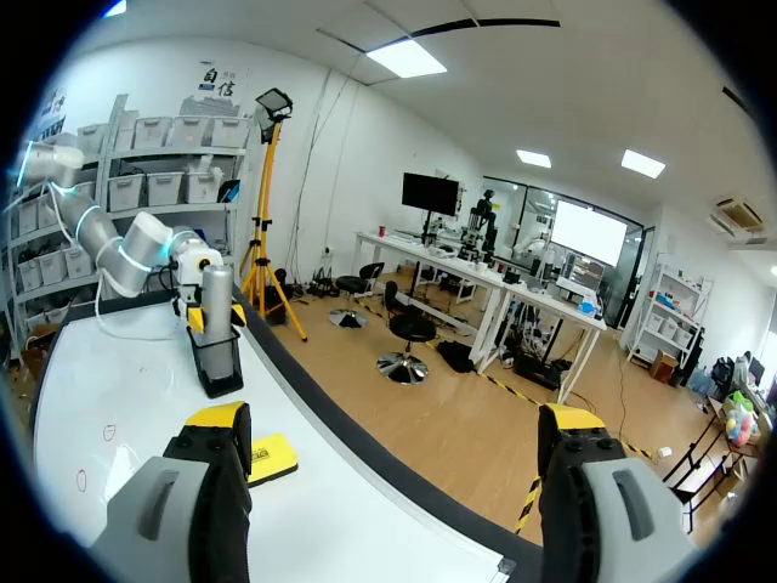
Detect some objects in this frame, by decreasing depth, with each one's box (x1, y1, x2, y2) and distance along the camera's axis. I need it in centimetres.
- black monitor: [402, 172, 459, 216], 242.9 cm
- black stool: [329, 262, 385, 328], 237.1 cm
- yellow tripod: [240, 121, 307, 341], 188.9 cm
- white desk: [351, 232, 505, 366], 170.8 cm
- black stool: [378, 281, 436, 385], 167.3 cm
- white projector screen: [551, 200, 626, 266], 153.4 cm
- white plastic bin: [187, 172, 221, 204], 131.8 cm
- white plastic bin: [211, 118, 249, 148], 128.0 cm

